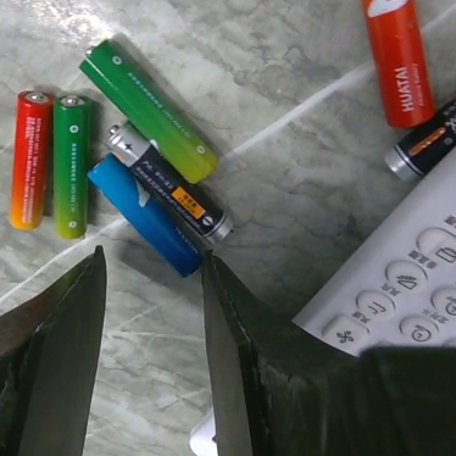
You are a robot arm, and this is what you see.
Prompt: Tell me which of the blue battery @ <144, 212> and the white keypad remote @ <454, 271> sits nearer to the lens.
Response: The white keypad remote

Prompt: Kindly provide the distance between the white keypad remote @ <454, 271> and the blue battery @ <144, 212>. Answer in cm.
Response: Approximately 7.9 cm

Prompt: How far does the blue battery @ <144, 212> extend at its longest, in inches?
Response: Approximately 1.6 in

